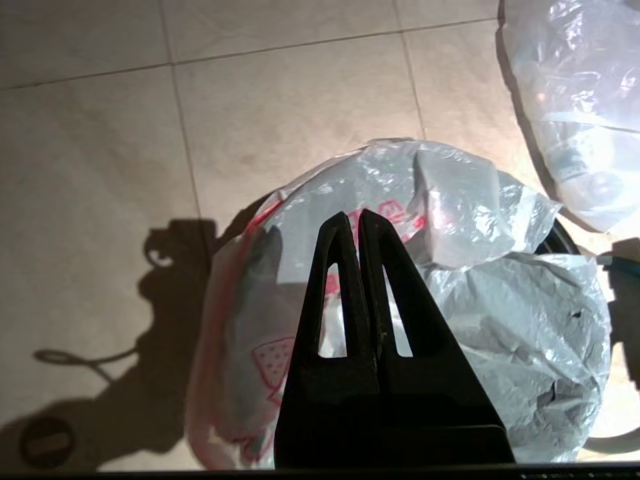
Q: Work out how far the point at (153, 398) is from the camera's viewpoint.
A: 0.537m or so.
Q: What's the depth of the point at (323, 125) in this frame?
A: The depth is 0.595m.
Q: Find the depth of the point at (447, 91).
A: The camera is 0.621m from the point at (447, 91).
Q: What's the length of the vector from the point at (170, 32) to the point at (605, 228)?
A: Close to 0.658m.
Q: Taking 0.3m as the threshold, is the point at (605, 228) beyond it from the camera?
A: Yes.
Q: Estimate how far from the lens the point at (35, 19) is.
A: Looks like 0.555m.
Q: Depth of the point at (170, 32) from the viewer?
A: About 0.576m from the camera.
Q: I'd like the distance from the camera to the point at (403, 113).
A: Around 0.611m.
